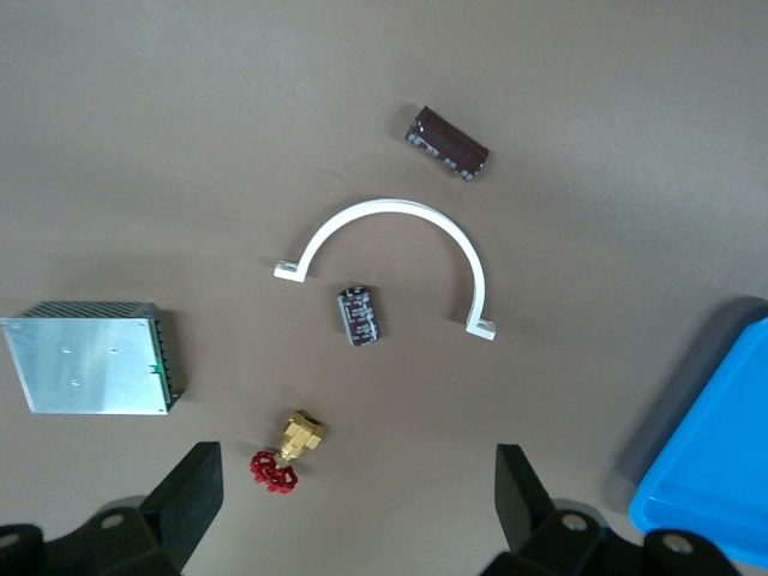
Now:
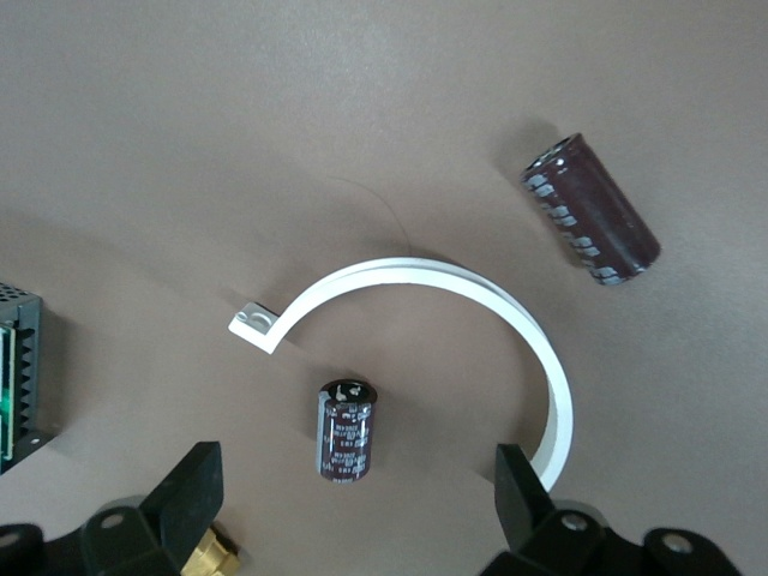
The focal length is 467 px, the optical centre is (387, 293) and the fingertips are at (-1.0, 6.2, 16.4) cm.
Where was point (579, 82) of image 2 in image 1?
[418, 77]
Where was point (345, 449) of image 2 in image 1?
[361, 323]
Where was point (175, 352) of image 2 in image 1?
[244, 307]
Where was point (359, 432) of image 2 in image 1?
[367, 310]
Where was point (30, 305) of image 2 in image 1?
[150, 307]
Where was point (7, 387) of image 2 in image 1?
[157, 356]
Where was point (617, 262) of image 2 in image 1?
[467, 166]
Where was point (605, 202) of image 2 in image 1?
[449, 137]
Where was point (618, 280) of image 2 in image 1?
[472, 175]
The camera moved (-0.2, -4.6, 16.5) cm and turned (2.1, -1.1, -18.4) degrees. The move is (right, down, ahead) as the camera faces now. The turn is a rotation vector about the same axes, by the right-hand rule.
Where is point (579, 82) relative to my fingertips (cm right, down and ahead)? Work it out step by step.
Match in image 1: (418, 77)
Lens distortion: small
Corrected for the turn = (418, 77) rotated by (-2.1, 1.1, 18.4) degrees = (489, 118)
Shift in x = 489 - 579 = -90 px
Pixels from centre = 489 - 387 = 102 px
Depth = (focal length * move right - pixels from centre * move ahead) / shift = (467 * (-0.2) - 102 * 16.5) / (-90) = (-93.4 - 1683) / (-90) = -1776.4 / (-90) = 19.7 cm
Right of the camera = (x - centre x) * depth / focal length = (579 - 387) * 19.7 / 467 = 8.1 cm
Down from the camera = (y - centre y) * depth / focal length = (82 - 293) * 19.7 / 467 = -8.9 cm
From the fingertips = (right, down, depth) - fingertips = (8.1, -8.9, 19.7) - (-1.0, 6.2, 16.4) = (9.1, -15.1, 3.3) cm
Would the fingertips close on that exact spot? no
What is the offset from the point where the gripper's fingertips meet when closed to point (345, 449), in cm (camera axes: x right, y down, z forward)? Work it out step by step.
Match in image 1: (361, 323)
Lens distortion: small
Corrected for the turn = (361, 323) rotated by (-2.1, 1.1, 18.4) degrees = (359, 332)
Shift in y = 332 - 449 = -117 px
Pixels from centre = 332 - 293 = 39 px
Depth = (focal length * move down - pixels from centre * move ahead) / shift = (467 * (-4.6) - 39 * 16.5) / (-117) = (-2148.2 - 643.5) / (-117) = -2791.7 / (-117) = 23.9 cm
Right of the camera = (x - centre x) * depth / focal length = (345 - 387) * 23.9 / 467 = -2.1 cm
Down from the camera = (y - centre y) * depth / focal length = (449 - 293) * 23.9 / 467 = 8.0 cm
From the fingertips = (right, down, depth) - fingertips = (-2.1, 8.0, 23.9) - (-1.0, 6.2, 16.4) = (-1.1, 1.8, 7.5) cm
Would the fingertips close on that exact spot? no
